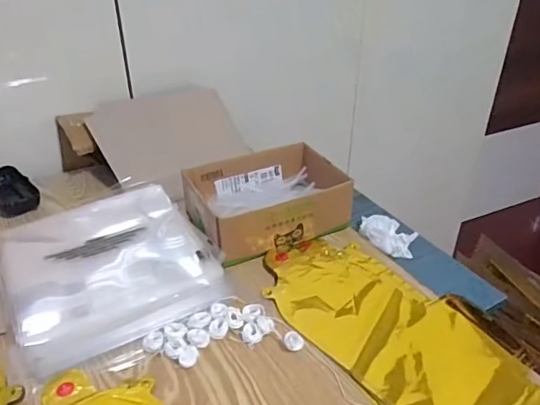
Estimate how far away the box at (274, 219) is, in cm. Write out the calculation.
Edge pixels: (192, 220), (353, 180)
True size ≈ 21.3 cm
Apparent size = √((353 - 192)² + (220 - 180)²) = 166 px
Focal length ≈ 490 px
Depth = focal length · true size / apparent size = 490 · 21.3 / 166 = 62.9 cm
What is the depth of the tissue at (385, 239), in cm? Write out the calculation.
Edge pixels: (359, 226), (413, 257)
True size ≈ 7.9 cm
Apparent size = √((413 - 359)² + (257 - 226)²) = 62 px
Depth = focal length · true size / apparent size = 490 · 7.9 / 62 = 62.4 cm
